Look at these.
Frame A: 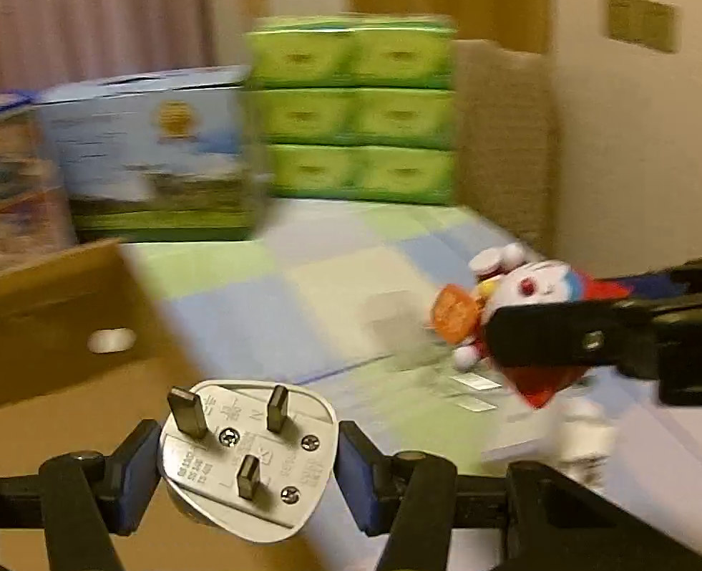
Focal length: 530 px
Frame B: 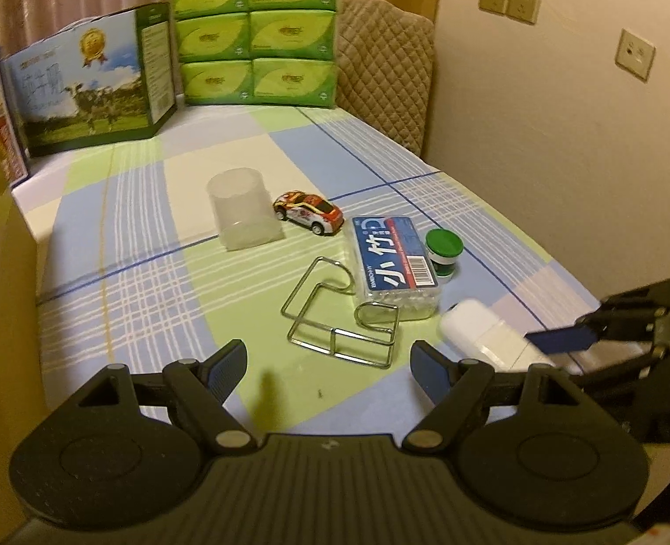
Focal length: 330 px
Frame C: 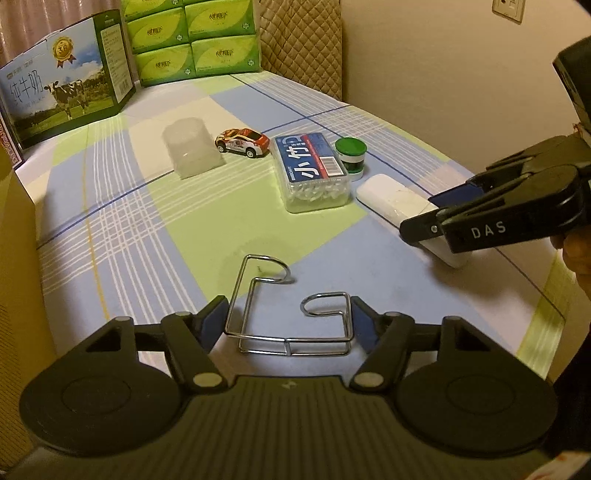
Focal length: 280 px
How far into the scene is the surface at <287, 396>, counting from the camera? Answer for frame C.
That's 0.056 metres.

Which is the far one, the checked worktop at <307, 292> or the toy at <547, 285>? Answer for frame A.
It would be the checked worktop.

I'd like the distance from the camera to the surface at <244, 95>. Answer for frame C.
Estimated at 0.408 metres.

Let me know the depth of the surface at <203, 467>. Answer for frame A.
About 0.130 metres.

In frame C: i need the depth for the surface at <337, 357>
Depth: 0.154 metres.

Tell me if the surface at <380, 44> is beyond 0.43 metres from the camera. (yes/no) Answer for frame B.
yes

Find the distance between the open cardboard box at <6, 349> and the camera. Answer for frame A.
I'd say 0.377 metres.

